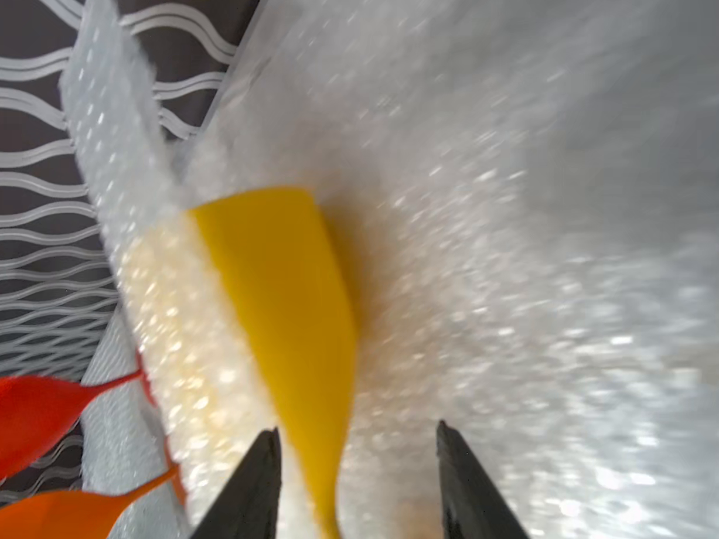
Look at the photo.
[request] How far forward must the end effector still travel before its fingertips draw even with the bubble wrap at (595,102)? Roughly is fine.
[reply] 5 centimeters
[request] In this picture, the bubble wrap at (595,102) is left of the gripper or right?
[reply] right
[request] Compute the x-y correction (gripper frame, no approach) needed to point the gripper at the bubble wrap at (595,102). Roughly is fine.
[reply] 6 centimeters right, 7 centimeters up
